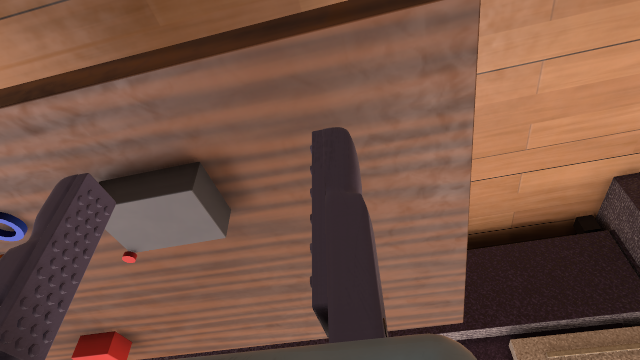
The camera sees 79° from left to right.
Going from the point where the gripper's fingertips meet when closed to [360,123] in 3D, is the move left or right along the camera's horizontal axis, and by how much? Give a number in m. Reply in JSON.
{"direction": "right", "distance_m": 0.044}

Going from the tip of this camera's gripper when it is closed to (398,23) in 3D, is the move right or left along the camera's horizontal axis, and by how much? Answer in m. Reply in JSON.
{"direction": "right", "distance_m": 0.068}

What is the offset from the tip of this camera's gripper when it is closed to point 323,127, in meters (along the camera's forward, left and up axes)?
(0.286, -0.005, 0.046)

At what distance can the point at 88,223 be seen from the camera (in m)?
0.12

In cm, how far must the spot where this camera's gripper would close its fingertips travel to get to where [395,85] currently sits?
27.4

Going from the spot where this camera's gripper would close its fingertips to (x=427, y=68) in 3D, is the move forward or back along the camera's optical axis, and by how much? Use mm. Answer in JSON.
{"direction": "forward", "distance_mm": 238}

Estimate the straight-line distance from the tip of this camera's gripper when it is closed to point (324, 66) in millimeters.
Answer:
253

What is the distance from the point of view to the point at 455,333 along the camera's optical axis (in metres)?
1.55

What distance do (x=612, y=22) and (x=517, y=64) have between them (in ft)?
0.87

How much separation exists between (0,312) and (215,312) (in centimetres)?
66.6

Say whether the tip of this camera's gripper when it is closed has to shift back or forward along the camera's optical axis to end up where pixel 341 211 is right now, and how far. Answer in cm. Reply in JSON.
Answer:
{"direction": "back", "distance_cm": 3.0}

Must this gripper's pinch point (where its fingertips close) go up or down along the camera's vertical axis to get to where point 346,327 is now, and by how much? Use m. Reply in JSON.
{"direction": "down", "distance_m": 0.036}

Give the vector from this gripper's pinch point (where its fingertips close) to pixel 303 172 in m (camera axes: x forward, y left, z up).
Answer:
(0.334, 0.018, 0.000)

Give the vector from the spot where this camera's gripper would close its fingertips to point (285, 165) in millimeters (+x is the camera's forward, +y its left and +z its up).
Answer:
(325, 38, 8)

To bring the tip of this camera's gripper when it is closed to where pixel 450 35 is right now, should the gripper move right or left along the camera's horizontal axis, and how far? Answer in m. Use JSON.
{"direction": "right", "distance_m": 0.114}

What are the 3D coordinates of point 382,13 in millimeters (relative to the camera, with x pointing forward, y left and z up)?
(320, -52, 138)

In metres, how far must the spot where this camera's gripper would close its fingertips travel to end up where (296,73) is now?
0.26

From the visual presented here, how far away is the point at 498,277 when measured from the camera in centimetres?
164.8

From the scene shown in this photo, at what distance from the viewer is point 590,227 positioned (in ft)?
5.73

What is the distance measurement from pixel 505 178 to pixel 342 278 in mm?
1706
